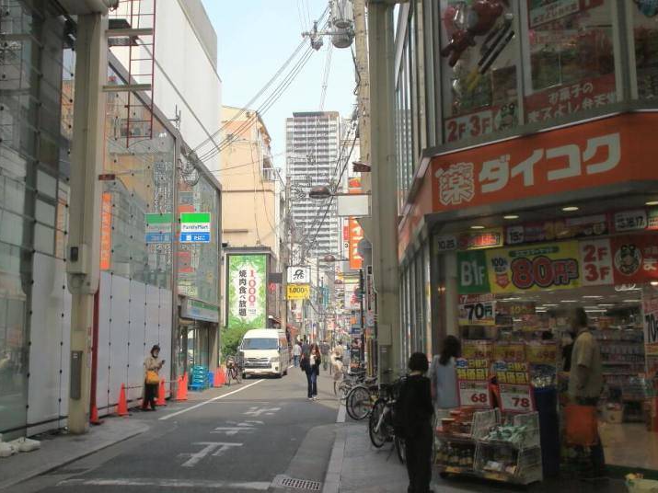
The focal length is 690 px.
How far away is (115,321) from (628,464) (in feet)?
42.4

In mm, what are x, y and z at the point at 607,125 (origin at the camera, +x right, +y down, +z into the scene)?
(3266, -1418, 8097)

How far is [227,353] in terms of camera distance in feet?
148

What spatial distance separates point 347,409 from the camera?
1653 cm

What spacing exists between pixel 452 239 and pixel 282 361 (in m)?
29.7

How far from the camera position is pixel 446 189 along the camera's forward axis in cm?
984

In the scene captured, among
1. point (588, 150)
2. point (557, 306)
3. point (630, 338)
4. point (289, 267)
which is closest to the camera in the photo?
point (588, 150)

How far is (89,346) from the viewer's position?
14.1 m

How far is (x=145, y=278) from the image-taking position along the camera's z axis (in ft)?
68.9

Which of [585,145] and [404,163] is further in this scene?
[404,163]

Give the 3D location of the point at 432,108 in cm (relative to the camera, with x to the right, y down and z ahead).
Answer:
(168, -222, 1115)

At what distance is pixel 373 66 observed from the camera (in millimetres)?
13605

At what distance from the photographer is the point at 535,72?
9.24 meters

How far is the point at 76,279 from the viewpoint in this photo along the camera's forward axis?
1401 centimetres

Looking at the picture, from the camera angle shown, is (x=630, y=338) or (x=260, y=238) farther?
(x=260, y=238)

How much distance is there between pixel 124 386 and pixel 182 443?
6.50 metres

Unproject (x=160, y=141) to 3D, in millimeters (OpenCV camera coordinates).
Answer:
(-5670, -3547, 23215)

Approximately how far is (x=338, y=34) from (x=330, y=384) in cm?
1651

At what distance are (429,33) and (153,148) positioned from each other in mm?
13142

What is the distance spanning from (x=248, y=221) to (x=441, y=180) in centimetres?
5958

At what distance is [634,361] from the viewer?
14240 millimetres

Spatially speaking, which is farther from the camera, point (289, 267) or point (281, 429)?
point (289, 267)

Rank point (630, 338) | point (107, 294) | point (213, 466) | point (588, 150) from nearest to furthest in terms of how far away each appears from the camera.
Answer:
1. point (588, 150)
2. point (213, 466)
3. point (630, 338)
4. point (107, 294)
